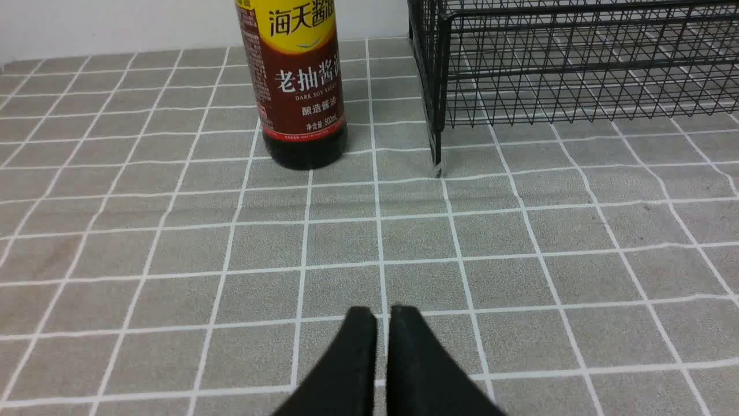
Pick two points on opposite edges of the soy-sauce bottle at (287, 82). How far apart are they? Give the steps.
Real size ≈ 6.0 cm
Endpoints: (253, 86), (341, 78)
Size in the image = √((341 − 253)² + (86 − 78)²) = 88 px
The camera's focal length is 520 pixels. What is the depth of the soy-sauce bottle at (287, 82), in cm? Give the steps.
Distance from the camera = focal length × real size / size in the image = 520 × 6.0 / 88 = 35.5 cm
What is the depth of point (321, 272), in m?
0.312
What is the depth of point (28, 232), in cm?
35.1
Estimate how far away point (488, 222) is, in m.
0.338
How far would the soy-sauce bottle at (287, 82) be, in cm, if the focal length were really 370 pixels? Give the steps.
Distance from the camera = focal length × real size / size in the image = 370 × 6.0 / 88 = 25.2 cm
